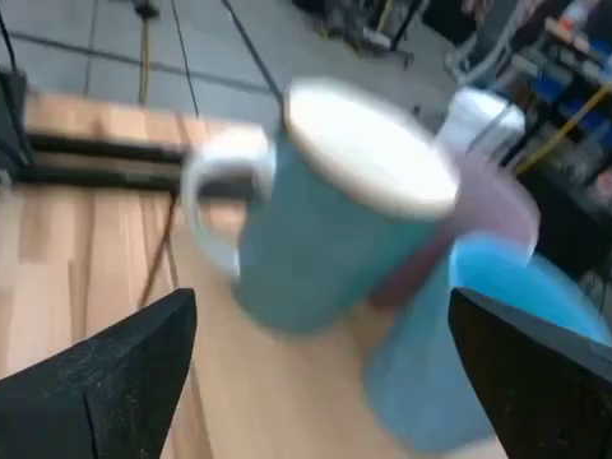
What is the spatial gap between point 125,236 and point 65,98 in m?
0.245

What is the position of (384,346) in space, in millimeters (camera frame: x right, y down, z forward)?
(43, 64, 229)

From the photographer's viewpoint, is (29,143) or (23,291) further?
(29,143)

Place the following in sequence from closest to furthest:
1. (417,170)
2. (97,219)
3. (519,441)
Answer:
(519,441), (417,170), (97,219)

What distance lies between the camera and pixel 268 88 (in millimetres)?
2744

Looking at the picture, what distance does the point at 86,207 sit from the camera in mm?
430

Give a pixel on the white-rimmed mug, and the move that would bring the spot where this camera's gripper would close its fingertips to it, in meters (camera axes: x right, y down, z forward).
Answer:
(329,218), offset (0.004, -0.024, 0.070)

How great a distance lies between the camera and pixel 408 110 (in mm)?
3481

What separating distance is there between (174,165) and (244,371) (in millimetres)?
362

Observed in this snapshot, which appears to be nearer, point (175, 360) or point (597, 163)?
point (175, 360)

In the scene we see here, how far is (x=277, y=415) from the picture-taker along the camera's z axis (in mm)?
206

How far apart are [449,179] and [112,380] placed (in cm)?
17.1

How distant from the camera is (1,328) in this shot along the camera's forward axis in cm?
31.4

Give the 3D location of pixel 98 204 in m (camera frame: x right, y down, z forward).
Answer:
(-0.225, -0.027, 0.439)

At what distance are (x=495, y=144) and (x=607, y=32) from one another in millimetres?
743

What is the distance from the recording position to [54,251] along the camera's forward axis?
378 millimetres

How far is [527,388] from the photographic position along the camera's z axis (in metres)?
0.080

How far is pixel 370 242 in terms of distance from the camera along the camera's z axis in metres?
0.188
